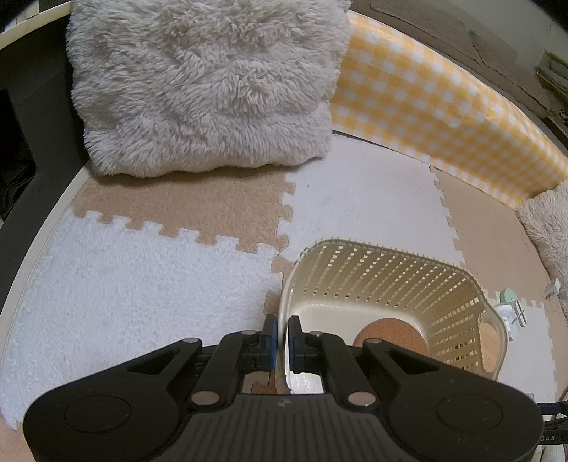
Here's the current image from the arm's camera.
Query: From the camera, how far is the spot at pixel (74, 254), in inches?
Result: 9.8 inches
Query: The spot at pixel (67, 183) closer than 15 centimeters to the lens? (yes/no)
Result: No
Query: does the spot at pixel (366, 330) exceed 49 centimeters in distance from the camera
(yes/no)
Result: No
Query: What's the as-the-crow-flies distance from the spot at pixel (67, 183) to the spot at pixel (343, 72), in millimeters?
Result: 467 millimeters
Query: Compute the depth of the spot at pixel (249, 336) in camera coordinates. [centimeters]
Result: 10.8 centimeters
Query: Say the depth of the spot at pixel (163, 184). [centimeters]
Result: 32.5 centimeters
